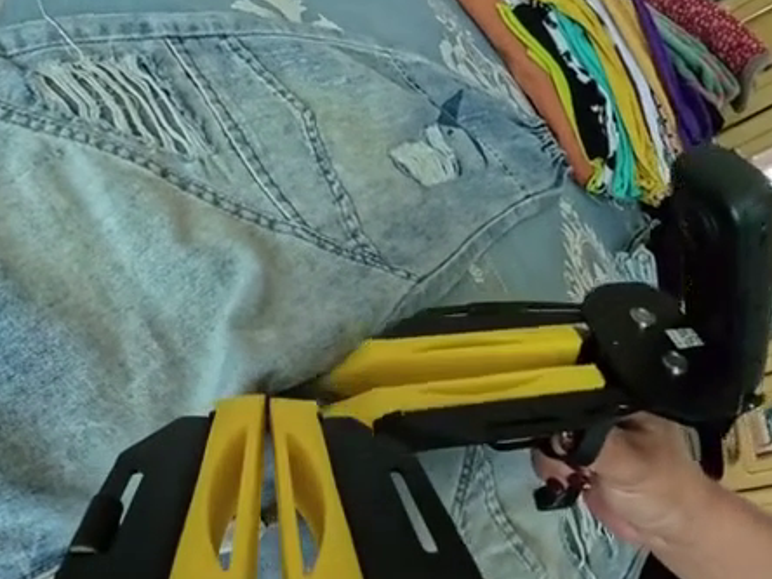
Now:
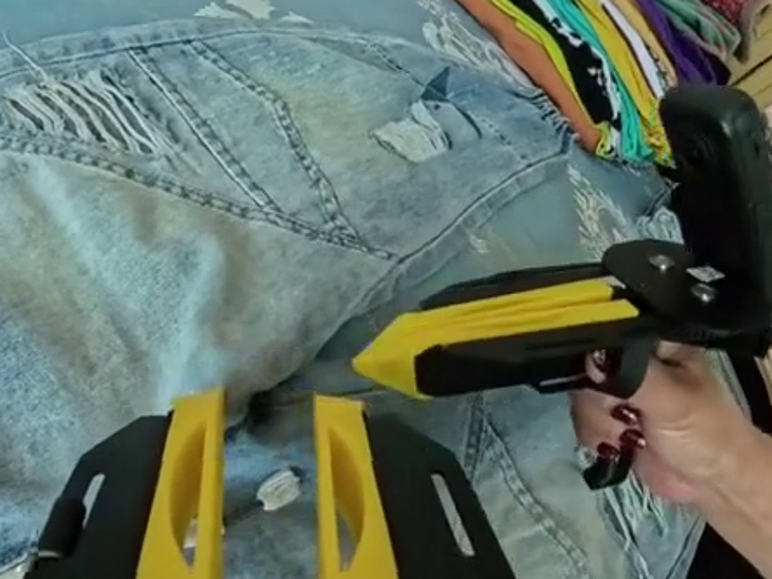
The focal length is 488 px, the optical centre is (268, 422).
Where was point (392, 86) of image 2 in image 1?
[410, 105]
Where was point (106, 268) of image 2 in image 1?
[143, 269]
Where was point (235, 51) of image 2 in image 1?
[268, 52]
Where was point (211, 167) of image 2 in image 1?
[241, 174]
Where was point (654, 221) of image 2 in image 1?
[632, 259]
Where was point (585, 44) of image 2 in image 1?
[592, 81]
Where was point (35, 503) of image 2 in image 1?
[75, 509]
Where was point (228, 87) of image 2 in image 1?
[260, 91]
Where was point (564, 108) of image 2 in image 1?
[562, 141]
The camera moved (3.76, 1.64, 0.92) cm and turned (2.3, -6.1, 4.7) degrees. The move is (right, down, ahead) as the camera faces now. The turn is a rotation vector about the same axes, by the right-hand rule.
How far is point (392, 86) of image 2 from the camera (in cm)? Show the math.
Match in image 1: (410, 105)
Lens distortion: too large to triangulate
Estimated depth ≈ 39.0 cm
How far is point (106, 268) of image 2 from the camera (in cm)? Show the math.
Match in image 1: (143, 269)
Lens distortion: too large to triangulate
Estimated depth ≈ 22.7 cm
